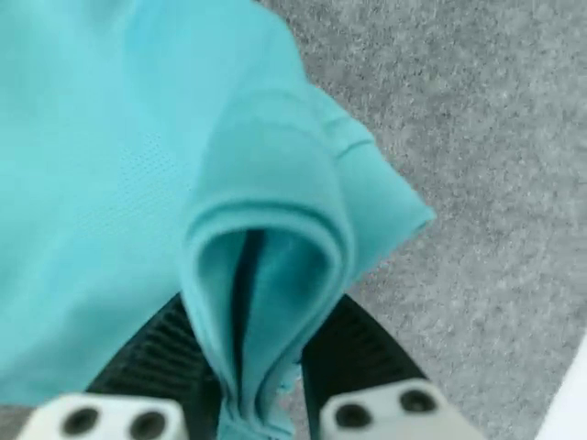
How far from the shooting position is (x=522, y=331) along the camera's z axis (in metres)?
0.264

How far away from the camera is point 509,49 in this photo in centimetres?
19.6

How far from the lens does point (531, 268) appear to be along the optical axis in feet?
0.817

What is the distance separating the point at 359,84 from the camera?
0.175 metres

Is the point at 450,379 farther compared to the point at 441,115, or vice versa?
the point at 450,379

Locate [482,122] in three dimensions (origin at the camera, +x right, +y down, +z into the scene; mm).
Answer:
(94, -45, 203)

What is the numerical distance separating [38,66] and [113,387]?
0.106 metres

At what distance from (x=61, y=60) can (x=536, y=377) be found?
0.328 meters

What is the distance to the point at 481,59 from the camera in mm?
192

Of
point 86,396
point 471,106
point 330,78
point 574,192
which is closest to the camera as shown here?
point 86,396

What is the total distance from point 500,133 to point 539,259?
9.0 cm

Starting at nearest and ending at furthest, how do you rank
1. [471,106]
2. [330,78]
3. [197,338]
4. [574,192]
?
[197,338], [330,78], [471,106], [574,192]

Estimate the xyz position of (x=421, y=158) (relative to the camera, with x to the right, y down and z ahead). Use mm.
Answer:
(63, -27, 197)

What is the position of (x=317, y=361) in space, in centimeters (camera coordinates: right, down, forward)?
(0.6, 3.2, 9.2)

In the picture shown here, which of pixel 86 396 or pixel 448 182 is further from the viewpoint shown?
pixel 448 182

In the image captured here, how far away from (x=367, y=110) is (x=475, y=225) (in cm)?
9.3

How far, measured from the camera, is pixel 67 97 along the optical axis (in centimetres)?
13.7

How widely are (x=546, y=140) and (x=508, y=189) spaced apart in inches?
1.26

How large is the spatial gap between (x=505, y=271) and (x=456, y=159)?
8.4 centimetres

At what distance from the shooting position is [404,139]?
191 mm

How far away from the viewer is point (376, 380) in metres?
0.085

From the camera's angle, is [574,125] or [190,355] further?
[574,125]

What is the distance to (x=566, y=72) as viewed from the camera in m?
0.212
